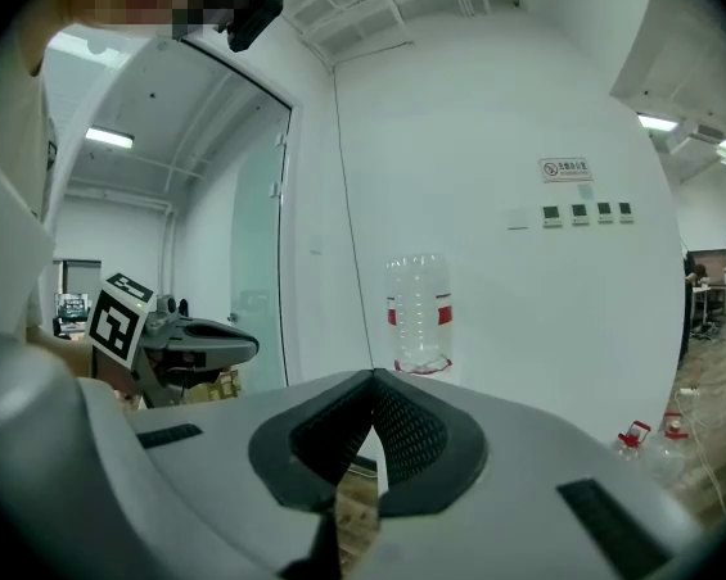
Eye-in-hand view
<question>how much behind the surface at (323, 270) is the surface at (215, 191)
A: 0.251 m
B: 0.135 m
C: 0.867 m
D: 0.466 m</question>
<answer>C</answer>
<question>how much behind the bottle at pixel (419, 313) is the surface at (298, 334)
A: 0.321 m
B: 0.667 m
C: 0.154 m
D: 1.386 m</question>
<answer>A</answer>
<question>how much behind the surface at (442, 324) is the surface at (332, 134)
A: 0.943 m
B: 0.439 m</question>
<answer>B</answer>
